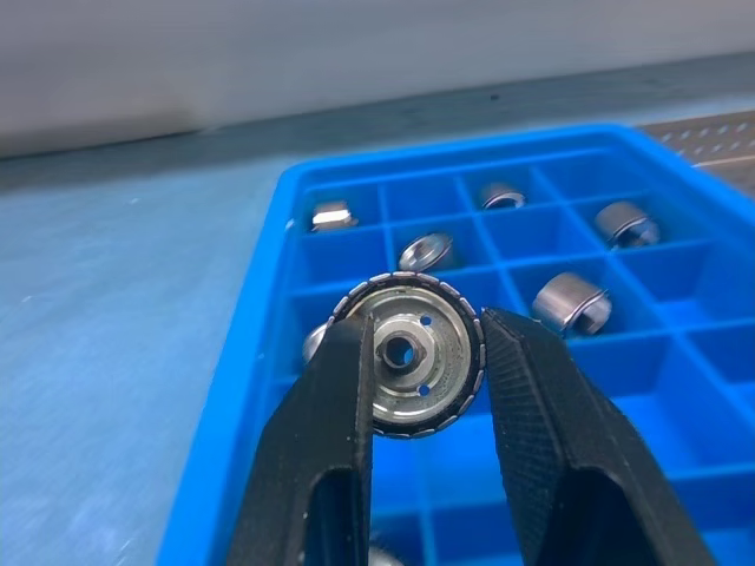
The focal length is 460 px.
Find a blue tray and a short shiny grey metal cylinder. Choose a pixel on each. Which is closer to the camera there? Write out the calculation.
Blue tray: at (673, 359), depth: about 17.6 cm
Short shiny grey metal cylinder: at (570, 303), depth: about 20.6 cm
Comparison: 17.6 < 20.6
Closer to the camera: blue tray
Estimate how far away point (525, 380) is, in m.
0.07
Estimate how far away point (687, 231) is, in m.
0.23
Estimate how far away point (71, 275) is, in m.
0.36
